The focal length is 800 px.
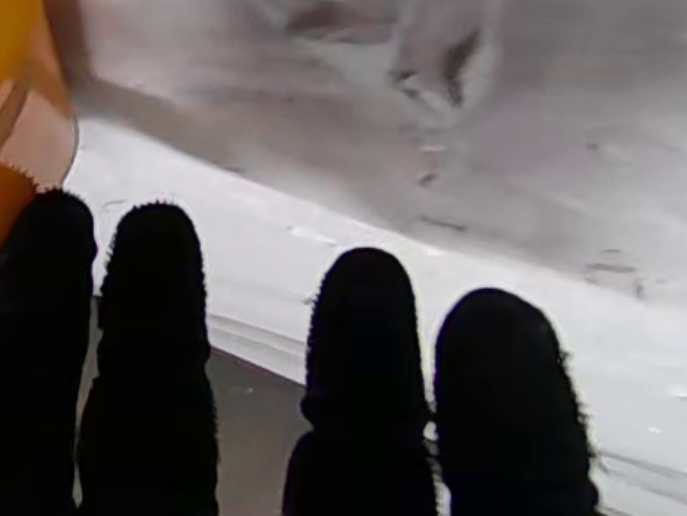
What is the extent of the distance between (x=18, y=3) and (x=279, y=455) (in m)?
0.38

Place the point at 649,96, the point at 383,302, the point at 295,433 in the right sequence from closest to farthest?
the point at 649,96, the point at 383,302, the point at 295,433

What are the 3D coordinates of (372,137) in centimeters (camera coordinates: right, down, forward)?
(0.4, -2.0, 13.9)

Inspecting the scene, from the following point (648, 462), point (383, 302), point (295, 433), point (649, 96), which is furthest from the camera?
point (295, 433)

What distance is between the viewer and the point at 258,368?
46.6 cm

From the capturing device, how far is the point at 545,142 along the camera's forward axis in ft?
0.41

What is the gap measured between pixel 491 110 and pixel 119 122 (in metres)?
0.09

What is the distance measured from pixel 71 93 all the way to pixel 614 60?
4.25 inches

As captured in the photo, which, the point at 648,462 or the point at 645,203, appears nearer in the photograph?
the point at 645,203

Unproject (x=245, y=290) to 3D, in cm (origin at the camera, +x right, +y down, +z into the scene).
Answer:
(-3.5, 1.2, 28.5)

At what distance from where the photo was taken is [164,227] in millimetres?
127

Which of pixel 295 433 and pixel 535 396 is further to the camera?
pixel 295 433

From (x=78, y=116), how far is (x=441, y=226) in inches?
3.28

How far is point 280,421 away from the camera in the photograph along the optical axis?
1.504 feet

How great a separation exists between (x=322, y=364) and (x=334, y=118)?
0.04 m

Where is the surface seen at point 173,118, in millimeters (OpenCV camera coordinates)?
(-34, -29, 160)

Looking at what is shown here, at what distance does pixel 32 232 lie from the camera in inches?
4.58

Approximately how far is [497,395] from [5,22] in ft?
0.27

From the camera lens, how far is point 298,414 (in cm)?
46.0

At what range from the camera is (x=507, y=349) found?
0.12 m

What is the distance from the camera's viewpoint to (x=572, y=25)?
9.8 cm

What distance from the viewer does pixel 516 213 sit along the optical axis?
0.15 meters
